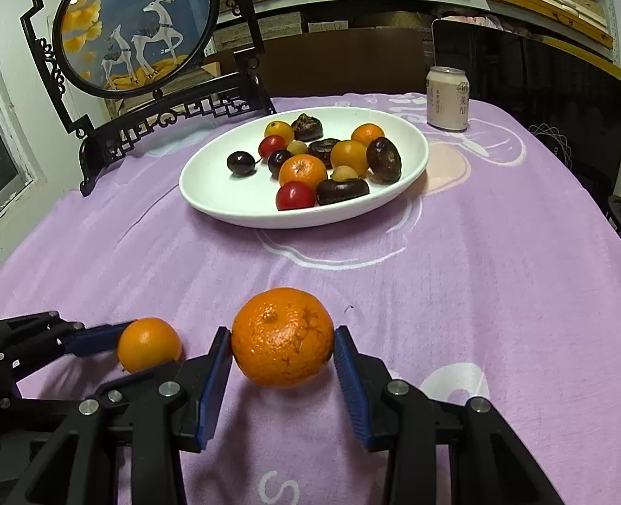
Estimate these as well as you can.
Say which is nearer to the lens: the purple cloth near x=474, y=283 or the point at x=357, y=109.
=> The purple cloth near x=474, y=283
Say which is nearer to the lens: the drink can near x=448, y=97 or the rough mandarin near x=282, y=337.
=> The rough mandarin
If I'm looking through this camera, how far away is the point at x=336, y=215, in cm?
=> 19.6 cm
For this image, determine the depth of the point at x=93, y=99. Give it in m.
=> 0.984 m
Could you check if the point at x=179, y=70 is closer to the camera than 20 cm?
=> Nope
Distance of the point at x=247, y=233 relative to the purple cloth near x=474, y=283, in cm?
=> 18.1 cm
